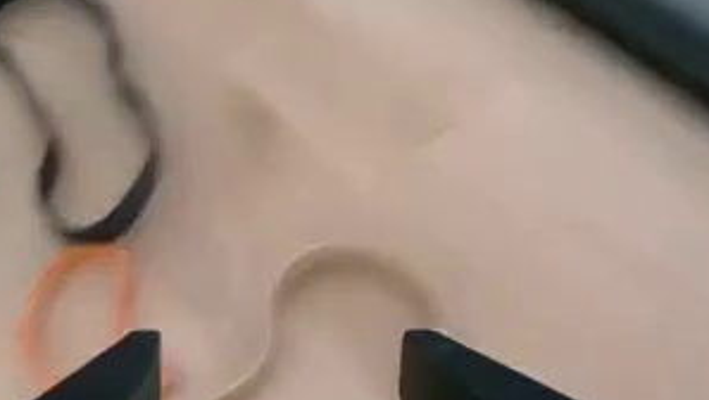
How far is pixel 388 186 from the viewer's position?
0.960 feet

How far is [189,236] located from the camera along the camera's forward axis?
0.281 metres

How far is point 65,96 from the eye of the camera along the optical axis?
31.3 centimetres

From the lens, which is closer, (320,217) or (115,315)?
(115,315)

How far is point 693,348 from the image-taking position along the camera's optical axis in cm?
26.5

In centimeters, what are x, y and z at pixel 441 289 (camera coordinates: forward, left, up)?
(27.3, -2.8, -3.0)

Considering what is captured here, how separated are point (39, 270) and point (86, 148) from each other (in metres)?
0.055

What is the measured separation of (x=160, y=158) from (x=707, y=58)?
20.4 centimetres

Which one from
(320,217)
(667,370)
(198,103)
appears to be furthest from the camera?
(198,103)

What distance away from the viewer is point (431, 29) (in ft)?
1.080

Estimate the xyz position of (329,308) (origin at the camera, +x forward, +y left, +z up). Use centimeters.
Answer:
(26.8, 0.9, -3.7)

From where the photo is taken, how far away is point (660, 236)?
284 mm

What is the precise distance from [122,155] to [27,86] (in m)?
0.058

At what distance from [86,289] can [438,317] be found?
4.91 inches

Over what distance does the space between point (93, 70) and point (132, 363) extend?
0.844 ft

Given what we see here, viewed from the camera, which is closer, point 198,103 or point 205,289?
point 205,289

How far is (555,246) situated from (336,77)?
10.5 cm

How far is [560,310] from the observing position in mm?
270

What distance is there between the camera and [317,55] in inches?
12.71

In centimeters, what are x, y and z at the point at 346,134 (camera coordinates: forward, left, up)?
(30.4, 0.5, 2.5)

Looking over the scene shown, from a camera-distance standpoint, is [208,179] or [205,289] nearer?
[205,289]

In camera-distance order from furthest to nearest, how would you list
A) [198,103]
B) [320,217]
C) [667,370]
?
[198,103] > [320,217] > [667,370]

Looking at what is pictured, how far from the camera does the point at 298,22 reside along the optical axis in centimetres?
33.2
